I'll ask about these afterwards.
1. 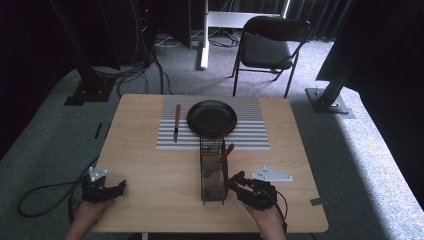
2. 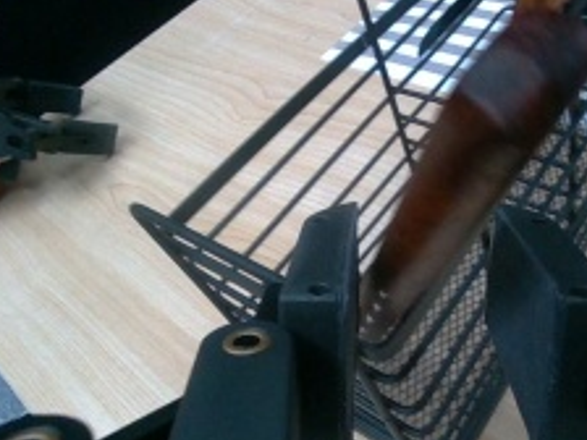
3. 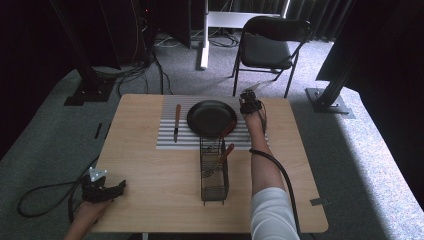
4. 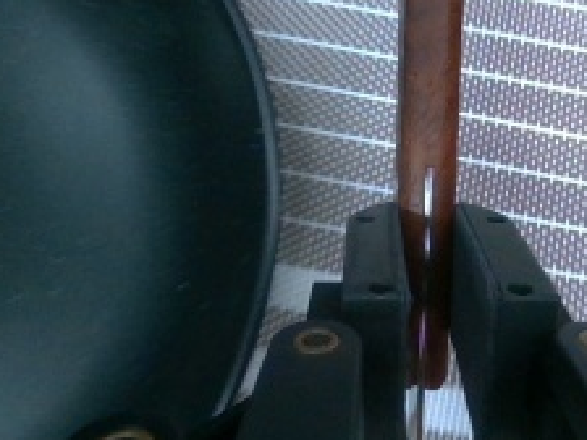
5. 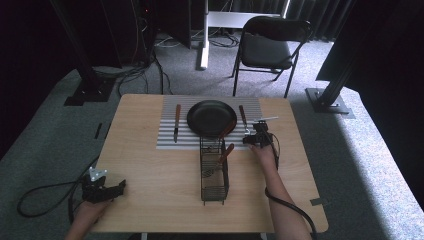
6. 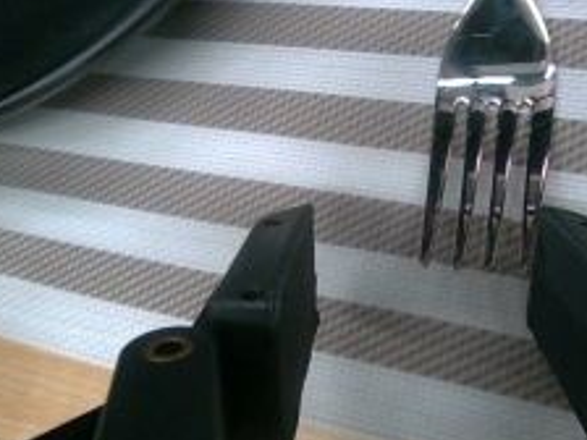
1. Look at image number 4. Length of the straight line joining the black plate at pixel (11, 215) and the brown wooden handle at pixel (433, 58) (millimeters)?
115 millimetres.
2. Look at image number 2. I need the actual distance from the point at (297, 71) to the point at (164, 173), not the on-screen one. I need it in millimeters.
127 millimetres.
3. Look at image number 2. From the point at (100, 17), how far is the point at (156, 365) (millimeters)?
1086 millimetres.
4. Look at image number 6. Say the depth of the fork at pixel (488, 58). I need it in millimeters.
117 millimetres.
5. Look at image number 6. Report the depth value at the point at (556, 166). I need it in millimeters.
109 millimetres.
